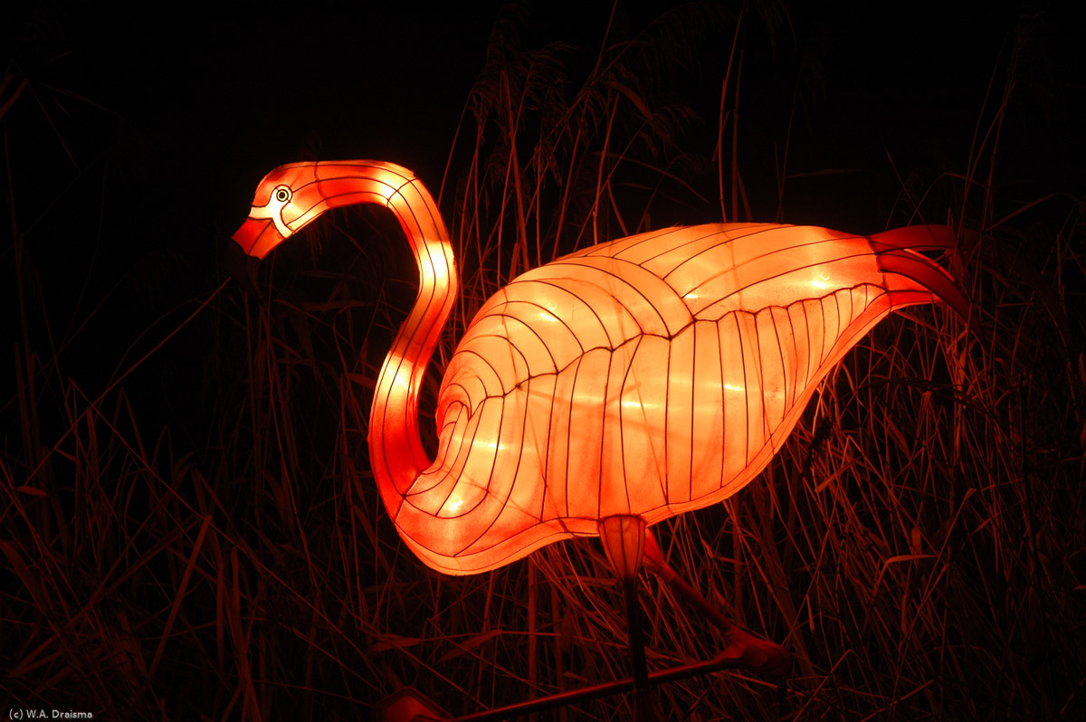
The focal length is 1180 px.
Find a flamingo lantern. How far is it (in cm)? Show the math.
Location: (603, 373)
Endpoints: (375, 394), (966, 313)
Size in pixels = √((966 - 375)² + (394 - 313)²) = 597 px
Real size ≈ 125.0 cm
Depth = focal length · real size / size in pixels = 1180 · 125.0 / 597 = 247.1 cm
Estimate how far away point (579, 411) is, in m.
2.398
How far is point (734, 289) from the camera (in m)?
2.454
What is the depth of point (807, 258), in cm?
251.2
